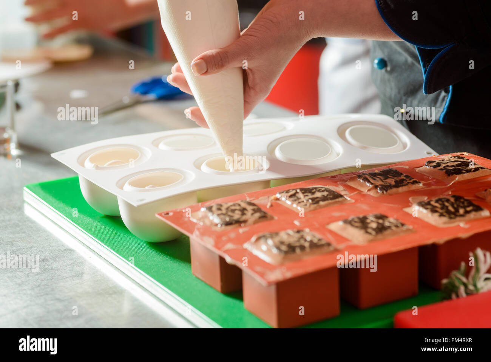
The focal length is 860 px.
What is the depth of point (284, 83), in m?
1.48
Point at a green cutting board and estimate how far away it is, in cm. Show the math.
Pixel: (181, 274)
Edges: (24, 188), (389, 327)
Apparent span = √((389 − 24)² + (327 − 188)²) = 391 px
Real span ≈ 28.2 cm
Distance from the camera = focal length × real span ÷ apparent span = 860 × 28.2 ÷ 391 = 62.0 cm
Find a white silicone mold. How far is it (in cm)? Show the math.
Pixel: (207, 176)
Edges: (81, 185), (417, 138)
Apparent span = √((417 − 81)² + (185 − 138)²) = 339 px
Real span ≈ 28.0 cm
Distance from the camera = focal length × real span ÷ apparent span = 860 × 28.0 ÷ 339 = 71.0 cm
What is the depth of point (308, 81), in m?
1.48
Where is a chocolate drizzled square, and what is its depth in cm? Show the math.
Pixel: (291, 241)
Edges: (250, 240), (334, 247)
Apparent span = √((334 − 250)² + (247 − 240)²) = 84 px
Real span ≈ 5.3 cm
Distance from the camera = focal length × real span ÷ apparent span = 860 × 5.3 ÷ 84 = 54.3 cm
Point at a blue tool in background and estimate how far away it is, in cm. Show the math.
Pixel: (147, 94)
Edges: (100, 109), (178, 88)
Apparent span = √((178 − 100)² + (109 − 88)²) = 81 px
Real span ≈ 10.1 cm
Distance from the camera = focal length × real span ÷ apparent span = 860 × 10.1 ÷ 81 = 107.2 cm
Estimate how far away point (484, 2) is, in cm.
65.1
